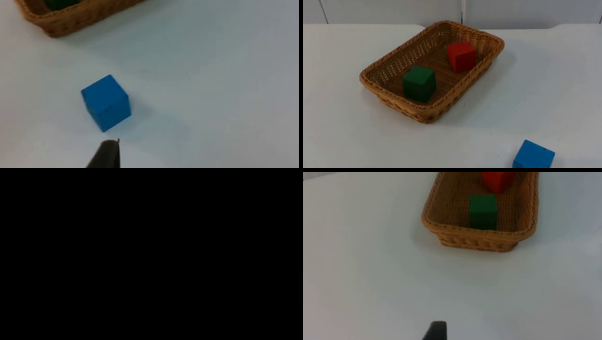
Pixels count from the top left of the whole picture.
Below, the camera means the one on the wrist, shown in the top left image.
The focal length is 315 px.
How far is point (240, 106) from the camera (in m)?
0.454
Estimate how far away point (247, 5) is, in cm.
59.6
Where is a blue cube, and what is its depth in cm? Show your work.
Pixel: (106, 101)
Edge pixels: (94, 82), (119, 121)
Size in pixels = √((119 - 94)² + (121 - 82)²) = 46 px
True size ≈ 6.6 cm
Depth = focal length · true size / size in pixels = 315 · 6.6 / 46 = 45.2 cm
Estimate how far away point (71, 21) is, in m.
0.557
